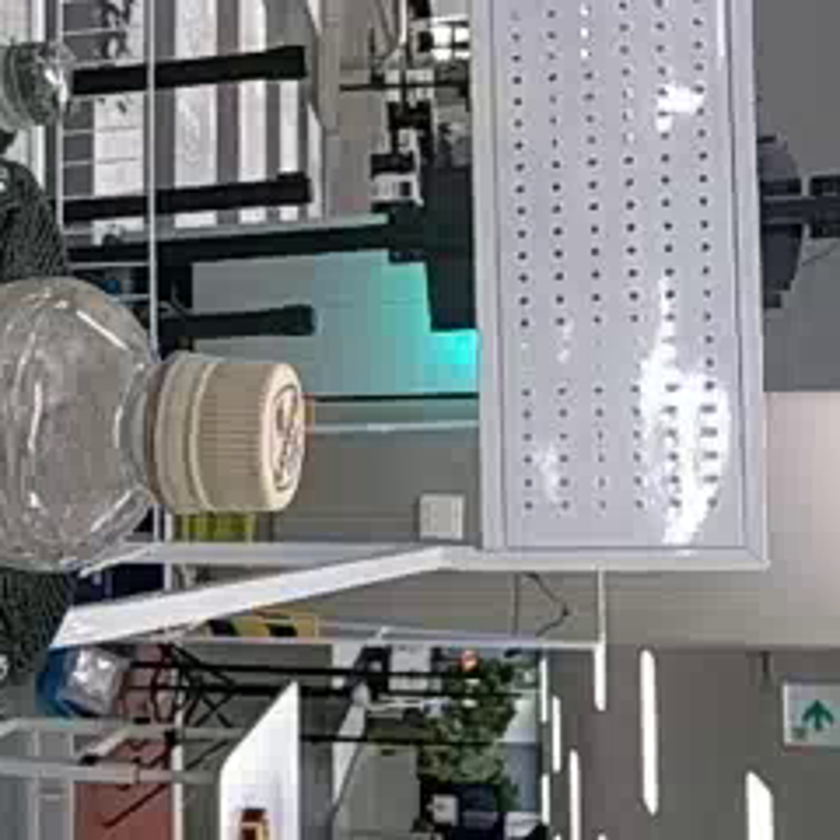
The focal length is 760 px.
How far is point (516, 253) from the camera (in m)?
0.54
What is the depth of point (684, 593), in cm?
204.4
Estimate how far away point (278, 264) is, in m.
2.35
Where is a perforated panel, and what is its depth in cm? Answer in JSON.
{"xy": [610, 281], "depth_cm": 53.0}
